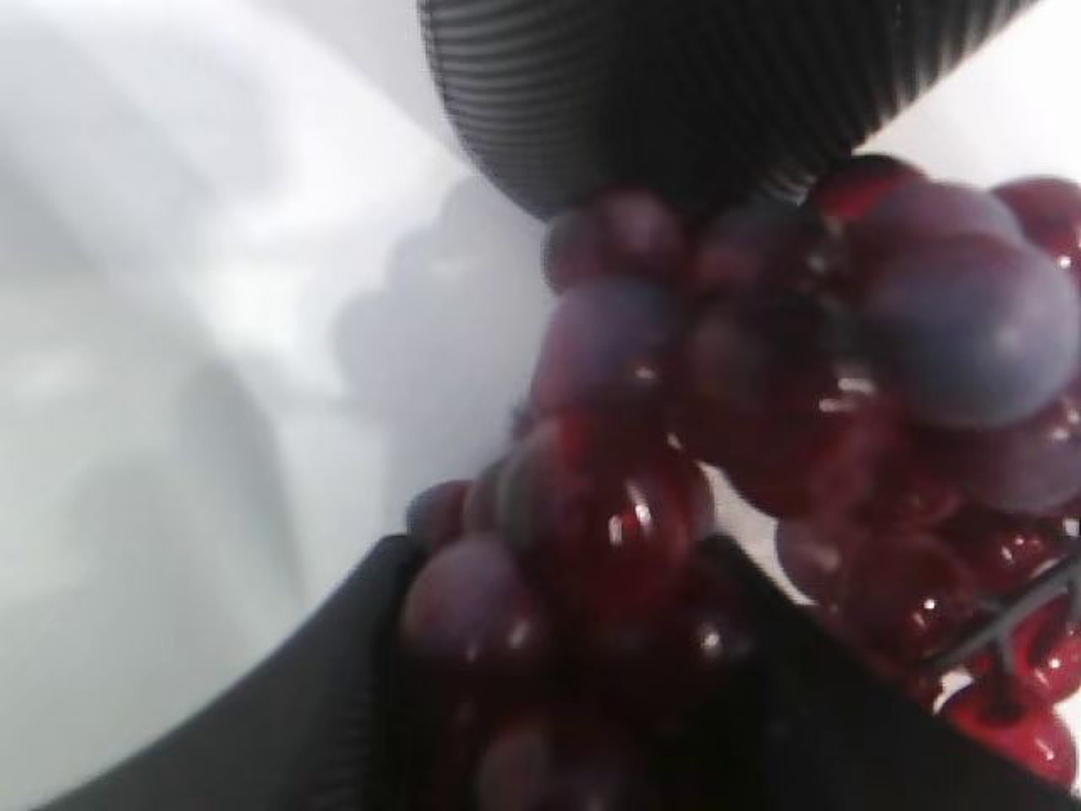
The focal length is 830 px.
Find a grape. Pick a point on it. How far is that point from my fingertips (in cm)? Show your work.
Where the fingertips would meet: pixel (555, 596), depth ~ 12.0 cm
Grape: pixel (970, 316), depth ~ 7.7 cm
Forward = object depth - fingertip depth = 7.7 - 12.0 = -4.3 cm
Right of the fingertips ~ 3.7 cm
Down from the fingertips ~ -3.7 cm
Straight-line distance = sqrt(forward**2 + right**2 + down**2) = sqrt((-4.3)**2 + 3.7**2 + (-3.7)**2) = 6.8 cm
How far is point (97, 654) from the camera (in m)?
0.137
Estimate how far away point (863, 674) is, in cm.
8.4
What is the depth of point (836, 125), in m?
0.093
